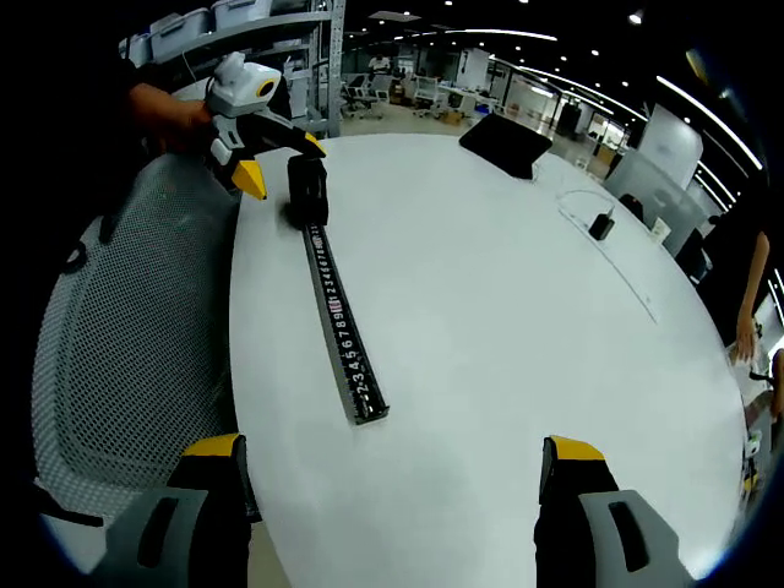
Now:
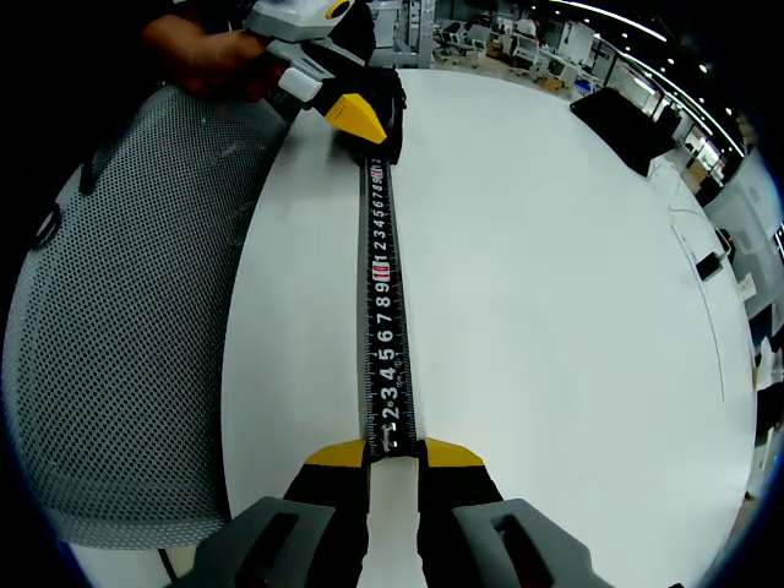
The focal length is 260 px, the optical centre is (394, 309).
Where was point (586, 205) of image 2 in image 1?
[471, 218]
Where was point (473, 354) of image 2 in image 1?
[399, 327]
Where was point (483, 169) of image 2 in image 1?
[387, 214]
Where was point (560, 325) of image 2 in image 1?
[458, 299]
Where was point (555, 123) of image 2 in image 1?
[447, 158]
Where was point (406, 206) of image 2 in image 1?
[337, 251]
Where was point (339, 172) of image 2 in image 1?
[287, 237]
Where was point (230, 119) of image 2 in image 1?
[197, 201]
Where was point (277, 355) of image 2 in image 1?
[273, 356]
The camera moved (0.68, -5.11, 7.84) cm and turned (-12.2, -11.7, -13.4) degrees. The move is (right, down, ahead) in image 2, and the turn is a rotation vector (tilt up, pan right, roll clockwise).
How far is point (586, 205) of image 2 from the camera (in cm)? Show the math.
Match in image 1: (471, 218)
Lens distortion: too large to triangulate
Depth by eye ≈ 20.2 cm
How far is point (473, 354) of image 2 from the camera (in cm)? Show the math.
Match in image 1: (399, 327)
Lens distortion: small
With the camera's turn undone = (399, 327) rotated by (12.2, 11.7, 13.4) degrees = (455, 279)
Disparity in y = 279 - 354 = -75 px
Pixels from centre = 279 - 309 = -30 px
Depth = (focal length × move down - pixels from centre × move ahead) / disparity = (260 × (-5.11) - (-30) × 7.84) / (-75) = (-1328.6 - (-235.2)) / (-75) = -1093.4 / (-75) = 14.6 cm
